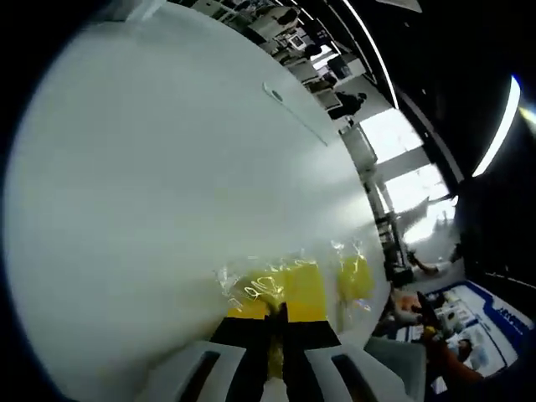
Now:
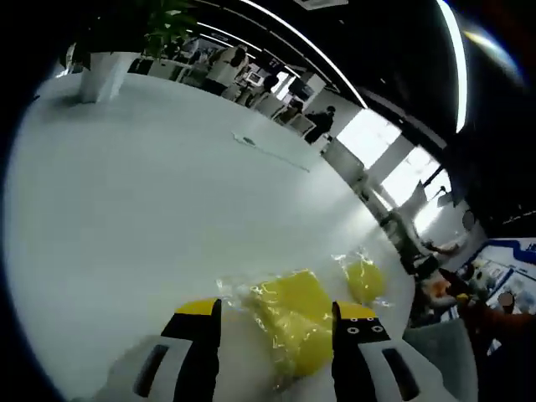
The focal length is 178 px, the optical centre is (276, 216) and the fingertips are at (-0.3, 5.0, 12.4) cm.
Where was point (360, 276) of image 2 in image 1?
[353, 273]
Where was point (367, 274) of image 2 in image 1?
[359, 272]
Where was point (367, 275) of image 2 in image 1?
[359, 273]
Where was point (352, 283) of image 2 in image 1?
[343, 277]
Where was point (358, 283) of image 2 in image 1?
[347, 278]
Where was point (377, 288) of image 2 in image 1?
[364, 289]
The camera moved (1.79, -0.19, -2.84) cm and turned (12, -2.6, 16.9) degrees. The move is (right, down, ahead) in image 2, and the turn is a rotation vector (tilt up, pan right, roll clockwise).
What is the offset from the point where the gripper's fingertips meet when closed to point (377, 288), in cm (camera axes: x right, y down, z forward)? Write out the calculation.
In image 1: (364, 289)
Lens distortion: too large to triangulate
Depth ≈ 26.2 cm
Right of the camera ≈ 17.9 cm
Down from the camera ≈ 12.8 cm
From the fingertips = (right, down, depth) − fingertips = (17.9, 12.8, 26.2) − (-0.3, 5.0, 12.4) = (18.2, 7.8, 13.8) cm
Between the fingers? no
